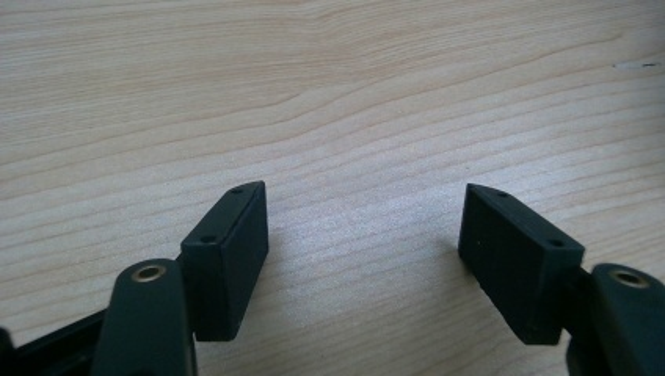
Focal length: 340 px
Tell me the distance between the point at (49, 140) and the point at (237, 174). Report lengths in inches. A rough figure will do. 3 in.
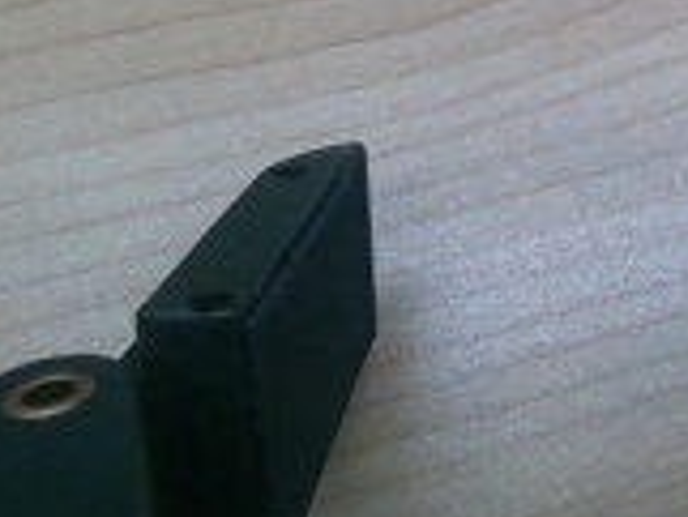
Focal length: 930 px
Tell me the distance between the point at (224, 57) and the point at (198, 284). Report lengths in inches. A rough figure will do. 3 in.
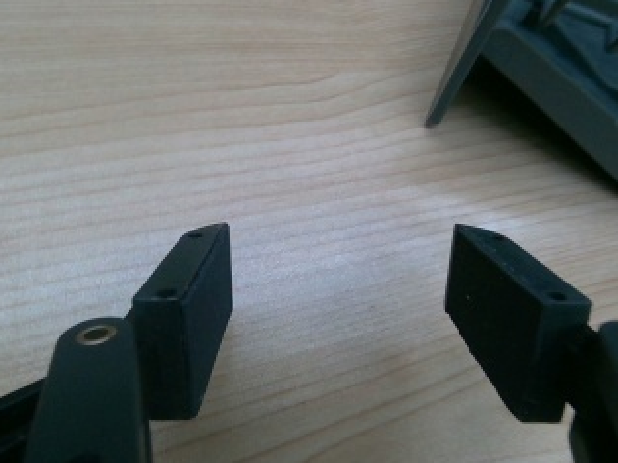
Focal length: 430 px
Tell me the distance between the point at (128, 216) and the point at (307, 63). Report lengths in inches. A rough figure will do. 4 in.
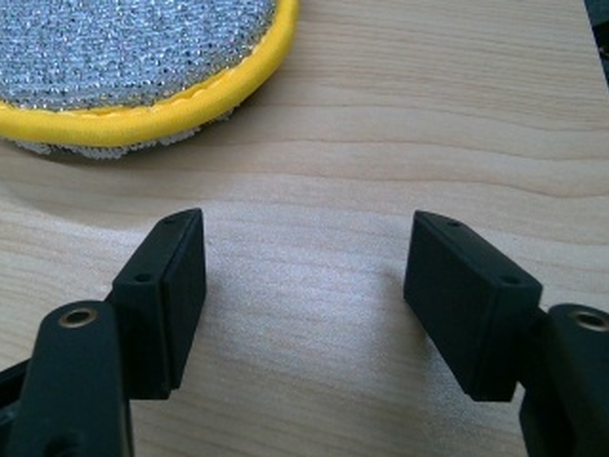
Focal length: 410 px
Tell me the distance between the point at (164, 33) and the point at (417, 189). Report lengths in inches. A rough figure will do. 3 in.
